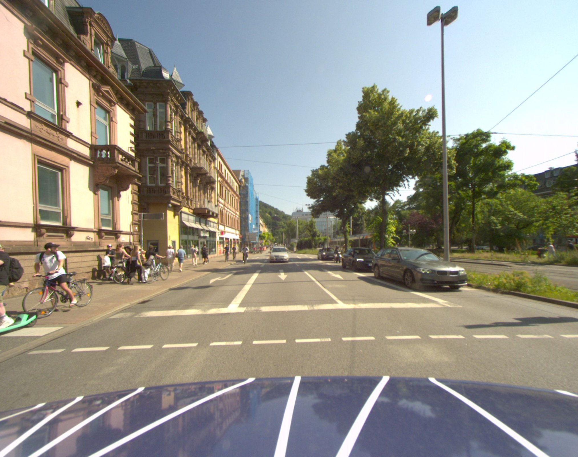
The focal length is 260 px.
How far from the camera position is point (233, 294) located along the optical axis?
9.03 meters

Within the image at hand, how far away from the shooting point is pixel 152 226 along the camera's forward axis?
2081 cm

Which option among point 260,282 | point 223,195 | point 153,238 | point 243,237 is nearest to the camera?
point 260,282

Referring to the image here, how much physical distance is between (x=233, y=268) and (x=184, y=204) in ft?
29.7

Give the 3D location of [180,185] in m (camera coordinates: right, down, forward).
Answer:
(-10.05, -4.00, 25.23)

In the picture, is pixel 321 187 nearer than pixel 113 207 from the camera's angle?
No

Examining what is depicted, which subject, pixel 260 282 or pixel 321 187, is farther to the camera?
pixel 321 187

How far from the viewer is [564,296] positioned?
706 centimetres

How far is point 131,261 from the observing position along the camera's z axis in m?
11.5

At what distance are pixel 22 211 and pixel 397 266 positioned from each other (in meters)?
13.4

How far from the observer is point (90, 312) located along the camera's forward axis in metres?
6.97

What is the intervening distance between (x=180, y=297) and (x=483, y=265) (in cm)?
2021

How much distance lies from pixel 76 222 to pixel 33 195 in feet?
7.15

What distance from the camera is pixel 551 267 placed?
1600cm

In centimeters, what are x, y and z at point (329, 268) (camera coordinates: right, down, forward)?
(283, 277, 1776)

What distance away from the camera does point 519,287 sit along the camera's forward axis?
303 inches

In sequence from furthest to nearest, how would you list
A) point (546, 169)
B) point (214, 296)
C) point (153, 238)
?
point (546, 169) → point (153, 238) → point (214, 296)

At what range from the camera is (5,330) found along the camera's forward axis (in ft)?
16.2

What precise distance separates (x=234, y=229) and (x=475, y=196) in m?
40.2

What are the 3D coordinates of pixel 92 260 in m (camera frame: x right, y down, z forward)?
(-9.08, 1.50, 12.41)

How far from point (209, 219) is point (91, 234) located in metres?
21.1

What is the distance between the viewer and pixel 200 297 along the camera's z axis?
345 inches

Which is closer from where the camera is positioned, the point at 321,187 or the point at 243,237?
the point at 321,187
